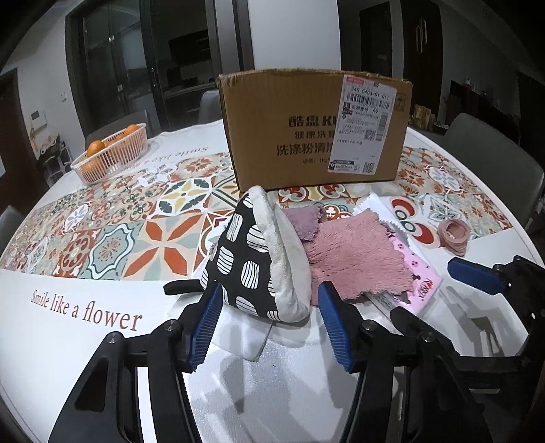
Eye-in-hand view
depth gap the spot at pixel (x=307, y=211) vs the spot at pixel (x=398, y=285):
2.8 inches.
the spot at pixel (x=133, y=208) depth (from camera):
10.9 inches.
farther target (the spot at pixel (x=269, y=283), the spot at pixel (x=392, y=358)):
The spot at pixel (x=269, y=283).
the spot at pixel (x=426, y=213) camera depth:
8.5 inches.
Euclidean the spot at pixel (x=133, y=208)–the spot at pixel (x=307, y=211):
10.4 inches.
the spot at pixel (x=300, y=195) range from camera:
10.0 inches.
